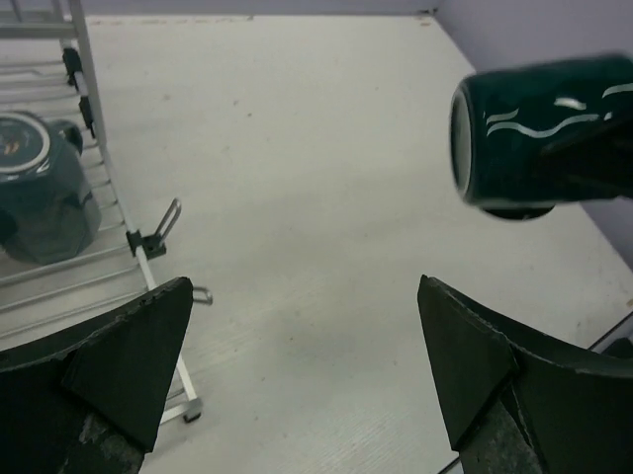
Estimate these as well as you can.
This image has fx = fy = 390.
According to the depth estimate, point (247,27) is 24.3 inches from the camera.
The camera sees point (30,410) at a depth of 2.7 inches.
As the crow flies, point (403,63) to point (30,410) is 30.5 inches.
